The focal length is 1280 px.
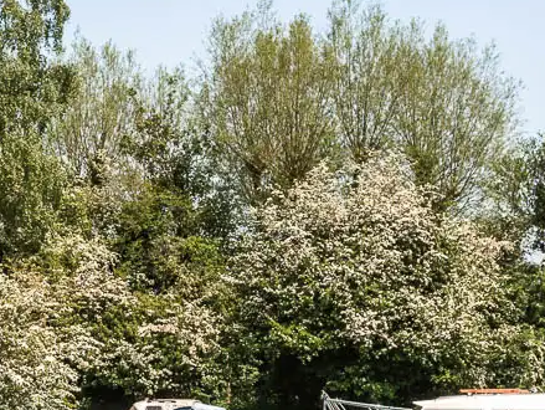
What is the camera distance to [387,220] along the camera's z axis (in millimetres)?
40299

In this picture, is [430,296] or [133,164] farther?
[133,164]

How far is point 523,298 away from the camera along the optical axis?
42.6m

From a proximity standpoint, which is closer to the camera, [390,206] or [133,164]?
[390,206]

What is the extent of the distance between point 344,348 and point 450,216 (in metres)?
7.87

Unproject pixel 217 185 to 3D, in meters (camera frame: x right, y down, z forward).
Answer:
(-2.15, -0.76, 50.75)

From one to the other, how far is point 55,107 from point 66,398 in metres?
9.95

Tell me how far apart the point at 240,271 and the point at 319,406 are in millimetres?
5349

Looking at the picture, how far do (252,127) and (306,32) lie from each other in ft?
13.2

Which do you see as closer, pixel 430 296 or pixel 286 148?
pixel 430 296

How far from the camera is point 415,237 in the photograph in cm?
4039

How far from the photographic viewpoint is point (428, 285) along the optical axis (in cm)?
3980

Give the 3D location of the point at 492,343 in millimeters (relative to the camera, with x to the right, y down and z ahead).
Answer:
(6533, 4153, 39138)

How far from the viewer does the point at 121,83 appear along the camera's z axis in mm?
51613

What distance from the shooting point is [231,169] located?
5028 centimetres

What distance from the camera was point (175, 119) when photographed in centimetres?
5132

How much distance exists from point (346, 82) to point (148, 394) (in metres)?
15.8

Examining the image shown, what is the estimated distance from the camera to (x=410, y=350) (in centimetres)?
3813

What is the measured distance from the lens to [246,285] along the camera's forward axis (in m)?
40.4

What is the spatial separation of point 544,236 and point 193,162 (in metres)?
14.0

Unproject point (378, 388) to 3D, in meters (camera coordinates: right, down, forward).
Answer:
(3.13, 5.44, 38.46)
